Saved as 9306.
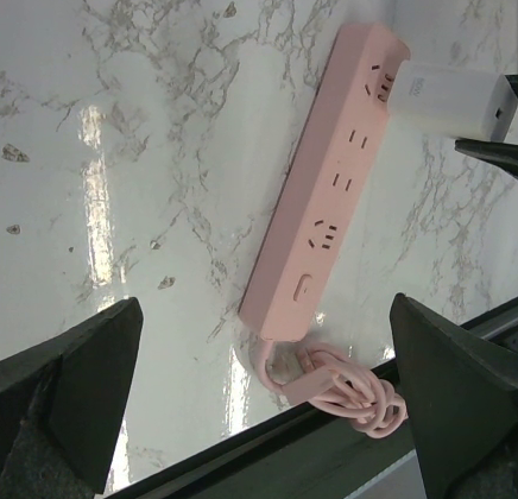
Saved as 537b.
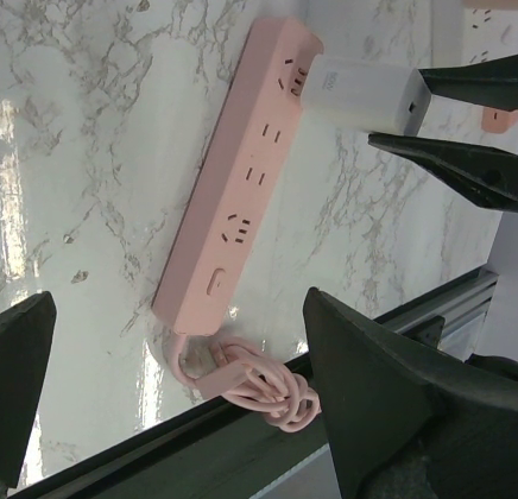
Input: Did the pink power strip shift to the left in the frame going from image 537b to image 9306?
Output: no
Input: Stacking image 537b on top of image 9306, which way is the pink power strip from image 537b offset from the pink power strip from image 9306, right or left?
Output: left
